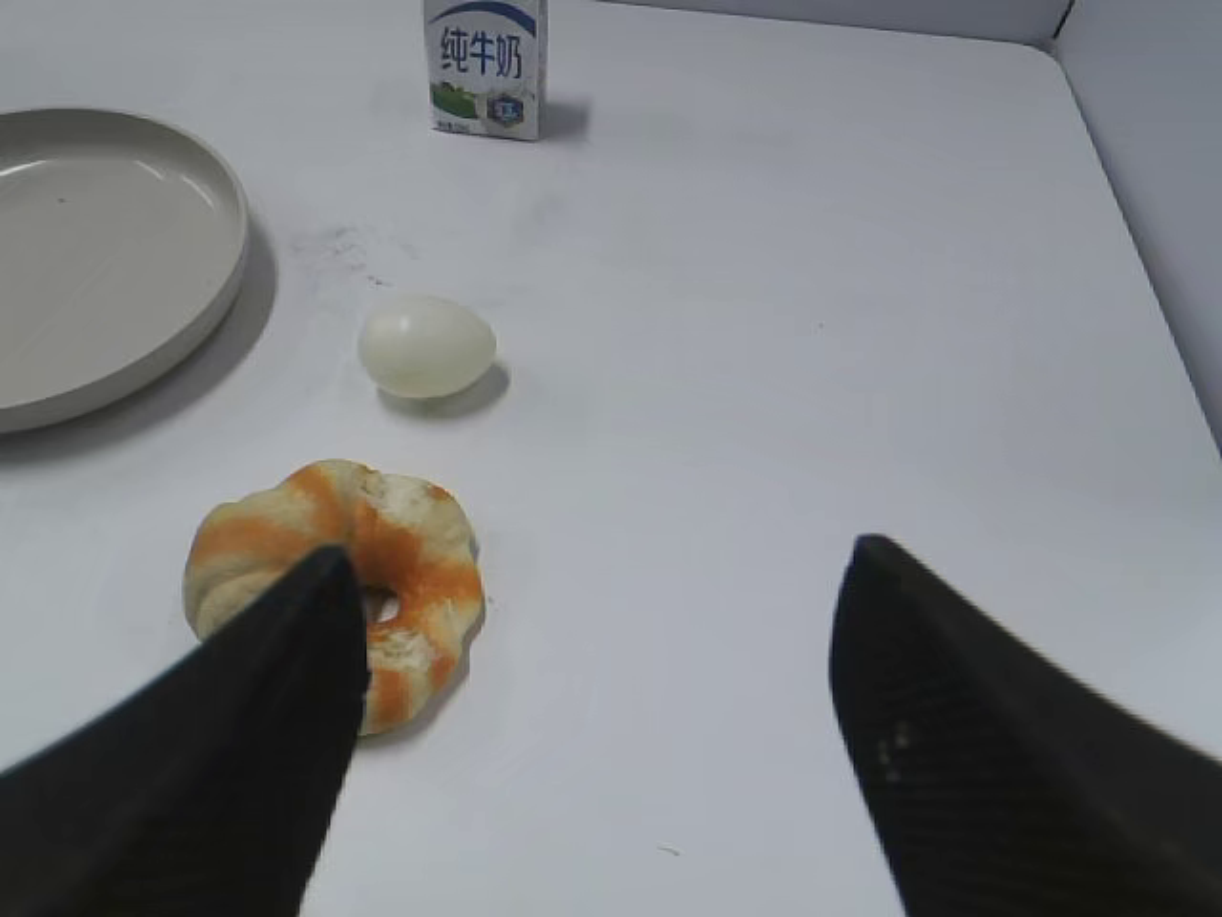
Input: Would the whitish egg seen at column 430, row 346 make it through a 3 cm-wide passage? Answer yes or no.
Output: No.
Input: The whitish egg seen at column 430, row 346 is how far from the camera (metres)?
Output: 0.394 m or so.
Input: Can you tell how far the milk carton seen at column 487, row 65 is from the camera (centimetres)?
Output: It's 51.8 cm away.
